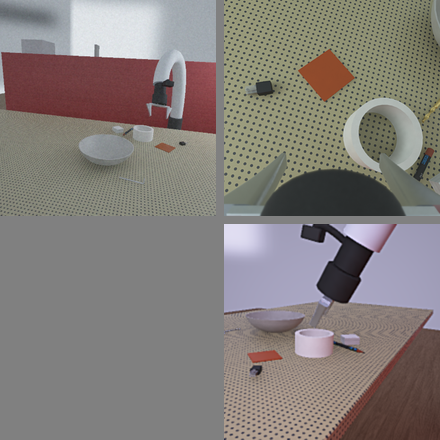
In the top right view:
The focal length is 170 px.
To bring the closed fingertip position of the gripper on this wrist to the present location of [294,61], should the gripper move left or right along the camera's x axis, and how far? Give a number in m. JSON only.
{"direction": "left", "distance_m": 0.061}

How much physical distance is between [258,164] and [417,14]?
0.384 m

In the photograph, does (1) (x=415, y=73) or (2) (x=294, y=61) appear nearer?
(2) (x=294, y=61)

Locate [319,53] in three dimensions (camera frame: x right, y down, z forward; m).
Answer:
(-0.020, -0.091, 0.277)

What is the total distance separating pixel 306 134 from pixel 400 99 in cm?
16.3

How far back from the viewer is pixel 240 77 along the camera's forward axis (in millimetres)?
249

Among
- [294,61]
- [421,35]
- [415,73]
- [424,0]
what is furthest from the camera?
[424,0]

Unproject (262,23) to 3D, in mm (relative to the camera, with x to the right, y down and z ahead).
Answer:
(-116, -139, 275)

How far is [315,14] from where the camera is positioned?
29.4cm

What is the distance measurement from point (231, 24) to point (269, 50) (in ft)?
0.244

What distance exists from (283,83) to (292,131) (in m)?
0.076

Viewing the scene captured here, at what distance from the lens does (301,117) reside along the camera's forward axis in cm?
24.7

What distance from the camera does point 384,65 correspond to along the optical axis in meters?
0.288

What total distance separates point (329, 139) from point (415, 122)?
120 millimetres

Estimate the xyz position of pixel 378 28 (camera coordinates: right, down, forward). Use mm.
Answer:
(84, -145, 305)

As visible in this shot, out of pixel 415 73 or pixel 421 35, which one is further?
pixel 421 35

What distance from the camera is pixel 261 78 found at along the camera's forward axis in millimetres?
253

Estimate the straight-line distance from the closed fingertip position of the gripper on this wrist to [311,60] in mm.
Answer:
180

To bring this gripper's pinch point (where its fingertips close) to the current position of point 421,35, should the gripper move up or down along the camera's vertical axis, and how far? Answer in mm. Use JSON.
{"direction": "up", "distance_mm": 182}

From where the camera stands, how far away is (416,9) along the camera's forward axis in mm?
329

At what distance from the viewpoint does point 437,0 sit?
11.66 inches

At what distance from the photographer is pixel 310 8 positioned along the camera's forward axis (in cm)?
29.5

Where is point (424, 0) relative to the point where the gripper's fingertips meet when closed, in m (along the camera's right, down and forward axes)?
(0.187, -0.264, 0.192)

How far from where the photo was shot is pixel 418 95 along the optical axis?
284mm

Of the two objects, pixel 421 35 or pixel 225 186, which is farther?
pixel 421 35

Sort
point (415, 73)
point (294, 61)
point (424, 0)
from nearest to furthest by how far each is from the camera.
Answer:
point (294, 61)
point (415, 73)
point (424, 0)

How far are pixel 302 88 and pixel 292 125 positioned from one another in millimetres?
59
